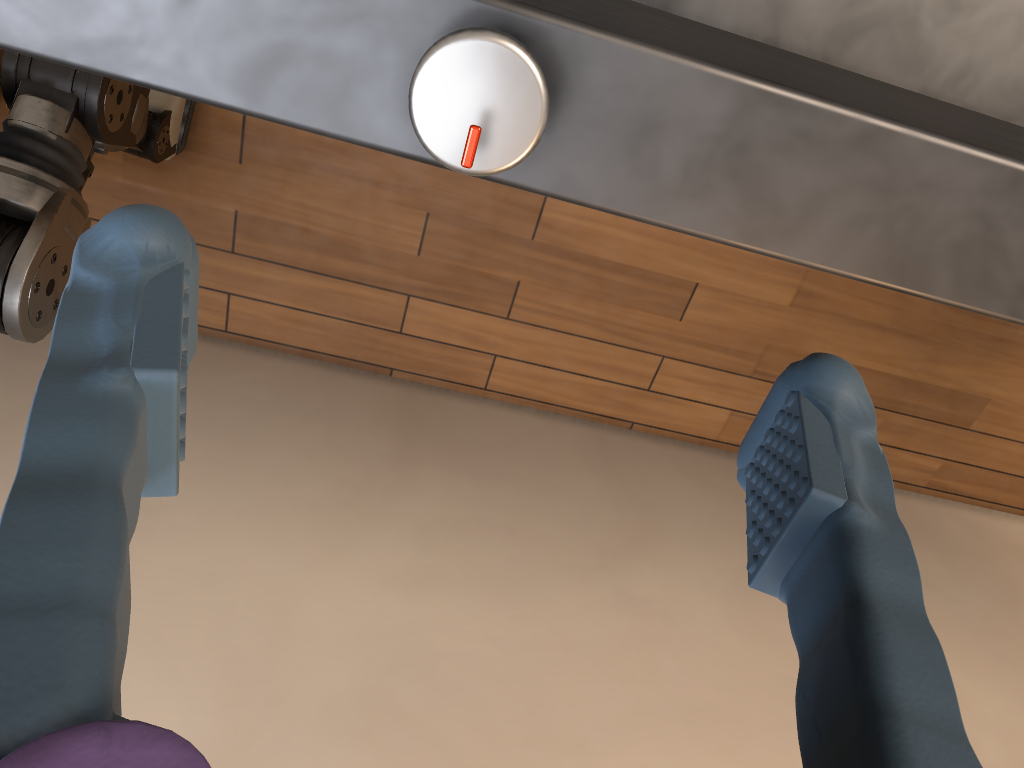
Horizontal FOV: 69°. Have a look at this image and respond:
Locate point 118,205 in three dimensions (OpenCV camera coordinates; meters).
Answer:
(-0.730, -0.331, 1.392)

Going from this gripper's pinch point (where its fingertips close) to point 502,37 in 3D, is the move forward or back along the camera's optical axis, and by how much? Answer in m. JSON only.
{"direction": "forward", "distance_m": 0.167}

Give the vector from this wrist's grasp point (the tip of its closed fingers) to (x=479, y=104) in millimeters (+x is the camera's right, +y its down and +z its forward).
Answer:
(-11, -111, 179)

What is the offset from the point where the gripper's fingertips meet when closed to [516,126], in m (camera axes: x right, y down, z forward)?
(0.005, -0.104, 0.185)

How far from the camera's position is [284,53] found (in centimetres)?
33.0

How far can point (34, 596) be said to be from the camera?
2.55 inches

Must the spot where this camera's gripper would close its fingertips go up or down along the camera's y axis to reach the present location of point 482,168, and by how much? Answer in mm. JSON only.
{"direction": "up", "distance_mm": 89}

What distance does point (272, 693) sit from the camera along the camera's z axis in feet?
3.145

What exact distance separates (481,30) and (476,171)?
0.057 meters

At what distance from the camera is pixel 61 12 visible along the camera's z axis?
0.320 m

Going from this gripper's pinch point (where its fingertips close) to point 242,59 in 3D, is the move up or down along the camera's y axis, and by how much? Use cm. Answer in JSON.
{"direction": "up", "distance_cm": 13.7}

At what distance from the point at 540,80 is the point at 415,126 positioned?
56mm

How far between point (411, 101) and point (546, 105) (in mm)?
57

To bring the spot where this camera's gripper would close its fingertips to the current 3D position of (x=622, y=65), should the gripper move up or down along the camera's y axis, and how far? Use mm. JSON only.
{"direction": "up", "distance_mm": 136}

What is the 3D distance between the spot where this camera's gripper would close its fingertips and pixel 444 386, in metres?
1.500

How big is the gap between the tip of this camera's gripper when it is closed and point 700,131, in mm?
261

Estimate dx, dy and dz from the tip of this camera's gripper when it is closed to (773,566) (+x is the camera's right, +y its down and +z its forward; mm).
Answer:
(43, 34, -22)

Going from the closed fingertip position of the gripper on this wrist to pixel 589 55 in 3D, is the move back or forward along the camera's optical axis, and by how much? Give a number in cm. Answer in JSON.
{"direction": "forward", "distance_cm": 19.8}

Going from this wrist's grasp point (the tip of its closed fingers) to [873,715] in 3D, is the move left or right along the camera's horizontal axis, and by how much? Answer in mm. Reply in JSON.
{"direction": "right", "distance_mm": 41}

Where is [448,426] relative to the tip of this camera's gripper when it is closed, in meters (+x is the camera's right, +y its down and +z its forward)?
(-0.126, 0.092, 1.387)
